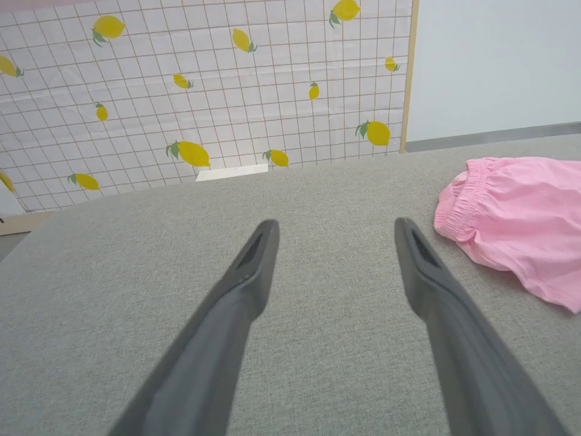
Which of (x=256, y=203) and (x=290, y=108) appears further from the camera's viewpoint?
(x=290, y=108)

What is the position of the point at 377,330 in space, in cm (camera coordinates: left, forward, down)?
(-6.5, 21.7, 8.4)

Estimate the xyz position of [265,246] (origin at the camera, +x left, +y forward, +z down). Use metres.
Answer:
(0.008, 0.095, 0.009)

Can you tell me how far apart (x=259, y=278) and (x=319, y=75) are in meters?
0.86

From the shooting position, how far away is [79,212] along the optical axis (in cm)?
43.4

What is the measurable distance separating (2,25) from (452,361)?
1.07 m

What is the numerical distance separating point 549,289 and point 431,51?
103.7 centimetres

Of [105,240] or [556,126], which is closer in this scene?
[105,240]

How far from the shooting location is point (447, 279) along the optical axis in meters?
0.08

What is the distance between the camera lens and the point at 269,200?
0.38 meters

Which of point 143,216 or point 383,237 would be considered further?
point 143,216

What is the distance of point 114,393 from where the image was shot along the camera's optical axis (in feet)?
0.70

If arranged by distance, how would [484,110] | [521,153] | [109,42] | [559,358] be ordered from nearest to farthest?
[559,358]
[521,153]
[109,42]
[484,110]

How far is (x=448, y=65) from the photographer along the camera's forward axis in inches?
39.15

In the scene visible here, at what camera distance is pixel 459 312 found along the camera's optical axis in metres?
0.07

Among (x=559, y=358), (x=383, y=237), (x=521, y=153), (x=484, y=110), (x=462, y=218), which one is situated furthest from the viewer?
(x=484, y=110)

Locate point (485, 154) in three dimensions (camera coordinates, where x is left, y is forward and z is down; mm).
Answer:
(-310, 434, -103)

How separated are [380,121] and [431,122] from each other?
13.84 inches

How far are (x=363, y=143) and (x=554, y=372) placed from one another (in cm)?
86.3

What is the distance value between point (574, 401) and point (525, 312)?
64 mm

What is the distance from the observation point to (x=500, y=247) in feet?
0.75

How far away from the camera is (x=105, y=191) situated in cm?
97.5

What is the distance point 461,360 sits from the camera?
6.0 cm
